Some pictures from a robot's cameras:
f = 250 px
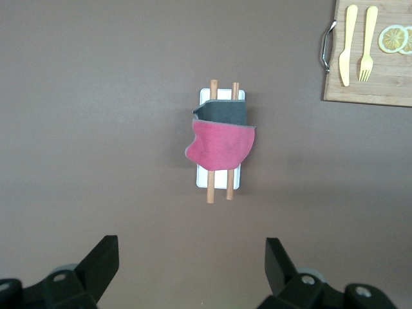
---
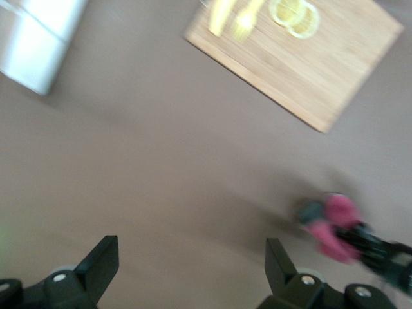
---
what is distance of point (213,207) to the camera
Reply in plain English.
Estimated at 56.1 centimeters.
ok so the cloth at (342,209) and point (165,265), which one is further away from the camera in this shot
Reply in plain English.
It would be point (165,265).
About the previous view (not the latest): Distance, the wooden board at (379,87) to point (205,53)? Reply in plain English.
I get 41.4 centimeters.
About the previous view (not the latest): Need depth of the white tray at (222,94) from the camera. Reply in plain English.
59.5 centimeters, roughly.
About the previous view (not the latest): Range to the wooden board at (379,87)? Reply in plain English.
The depth is 57.3 centimeters.
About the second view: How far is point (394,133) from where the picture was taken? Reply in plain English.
Maybe 53.4 centimeters.
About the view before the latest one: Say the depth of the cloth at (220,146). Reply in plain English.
I'd say 48.7 centimeters.
